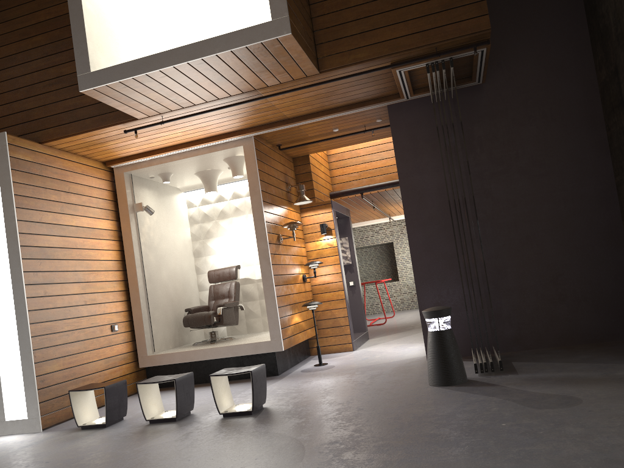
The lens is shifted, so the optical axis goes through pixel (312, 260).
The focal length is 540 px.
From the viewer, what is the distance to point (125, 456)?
4.00 metres

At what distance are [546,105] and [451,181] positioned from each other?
183cm

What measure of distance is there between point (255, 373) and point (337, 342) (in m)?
3.49

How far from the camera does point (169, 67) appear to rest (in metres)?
4.60

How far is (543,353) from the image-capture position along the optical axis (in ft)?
18.6

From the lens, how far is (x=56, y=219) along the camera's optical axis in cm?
609

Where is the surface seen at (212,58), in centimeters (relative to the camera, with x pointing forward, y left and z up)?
(455, 84, 170)

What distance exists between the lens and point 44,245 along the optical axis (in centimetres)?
585

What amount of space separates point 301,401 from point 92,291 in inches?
121

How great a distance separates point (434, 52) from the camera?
5.09m

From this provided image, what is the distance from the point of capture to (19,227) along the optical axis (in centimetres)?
554

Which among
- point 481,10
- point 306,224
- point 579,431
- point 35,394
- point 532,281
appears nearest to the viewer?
point 579,431

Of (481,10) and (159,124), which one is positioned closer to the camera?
(481,10)

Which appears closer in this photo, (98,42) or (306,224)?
(98,42)

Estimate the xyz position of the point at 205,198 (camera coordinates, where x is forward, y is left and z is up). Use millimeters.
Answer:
(8696, 1723, 1009)

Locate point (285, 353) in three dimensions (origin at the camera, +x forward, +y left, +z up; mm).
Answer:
(7179, 353, -1234)

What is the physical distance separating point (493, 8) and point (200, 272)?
558 centimetres

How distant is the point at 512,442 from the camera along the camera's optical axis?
3058 mm

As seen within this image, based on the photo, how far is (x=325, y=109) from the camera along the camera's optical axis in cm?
631

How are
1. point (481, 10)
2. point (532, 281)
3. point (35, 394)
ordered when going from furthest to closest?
point (532, 281) → point (35, 394) → point (481, 10)

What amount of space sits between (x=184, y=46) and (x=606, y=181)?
4.53 metres

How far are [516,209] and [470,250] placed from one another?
73cm

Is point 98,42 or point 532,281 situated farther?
point 532,281
